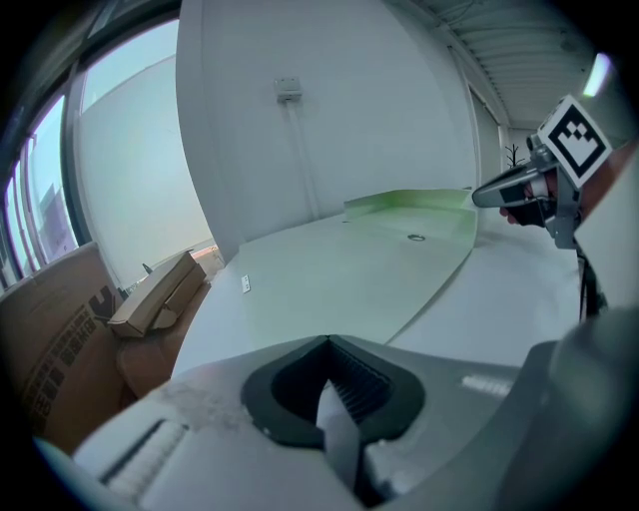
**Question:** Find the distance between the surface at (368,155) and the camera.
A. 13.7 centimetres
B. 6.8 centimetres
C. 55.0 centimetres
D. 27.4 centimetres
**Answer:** C

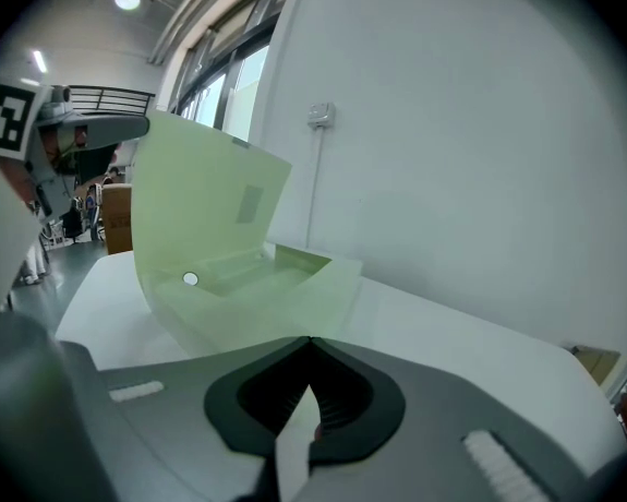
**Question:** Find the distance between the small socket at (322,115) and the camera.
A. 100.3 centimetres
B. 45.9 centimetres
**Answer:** B

